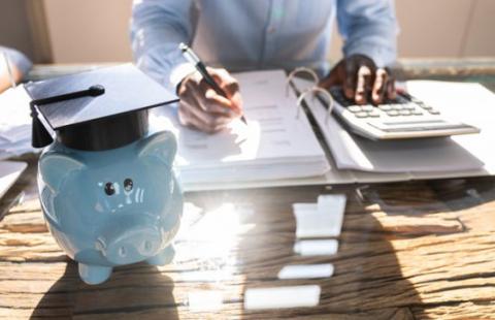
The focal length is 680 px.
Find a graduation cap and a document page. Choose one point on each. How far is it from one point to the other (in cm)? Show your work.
Graduation cap: at (95, 107), depth ≈ 63.6 cm
Document page: at (252, 140), depth ≈ 87.2 cm
Gap across the image ≈ 15.0 cm
Depth gap = 87.2 - 63.6 = 23.6 cm
Total distance = √(gap across the image² + depth gap²) = √(15.0² + 23.6²) = 28.0 cm
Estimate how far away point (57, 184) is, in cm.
64.3
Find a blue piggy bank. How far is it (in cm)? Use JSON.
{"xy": [111, 203], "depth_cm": 64.3}
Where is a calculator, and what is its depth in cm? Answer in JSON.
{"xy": [395, 118], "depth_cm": 87.8}
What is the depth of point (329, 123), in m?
0.930
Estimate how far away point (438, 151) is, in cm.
87.9
